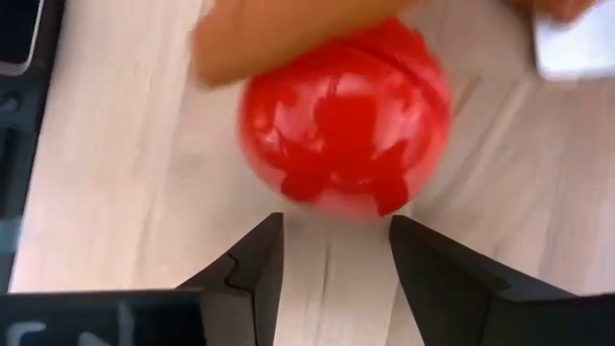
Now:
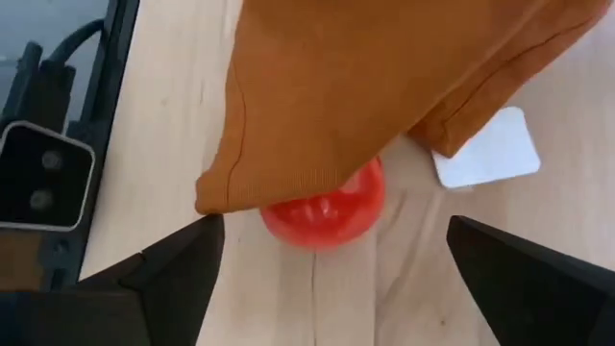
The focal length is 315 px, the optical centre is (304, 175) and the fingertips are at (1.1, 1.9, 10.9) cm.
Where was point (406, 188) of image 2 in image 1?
[483, 69]
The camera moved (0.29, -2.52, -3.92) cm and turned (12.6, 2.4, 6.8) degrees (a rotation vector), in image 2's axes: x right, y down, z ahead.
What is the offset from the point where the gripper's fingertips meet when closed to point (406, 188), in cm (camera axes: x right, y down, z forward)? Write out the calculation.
In image 1: (483, 69)
Lens distortion: small
Corrected for the turn = (483, 69) rotated by (-12.6, -2.4, -6.8) degrees = (448, 125)
Parallax in y = 125 - 188 = -63 px
Pixels from centre = 125 - 175 = -50 px
Depth = (focal length * move down - pixels from centre * move ahead) / parallax = (315 * (-2.52) - (-50) * (-3.92)) / (-63) = (-793.8 - 196) / (-63) = -989.8 / (-63) = 15.7 cm
Right of the camera = (x - centre x) * depth / focal length = (406 - 304) * 15.7 / 315 = 5.1 cm
Down from the camera = (y - centre y) * depth / focal length = (188 - 175) * 15.7 / 315 = 0.6 cm
Offset = (right, down, depth) - fingertips = (5.1, 0.6, 15.7) - (1.1, 1.9, 10.9) = (4.0, -1.3, 4.8) cm
Would the fingertips close on that exact spot? no
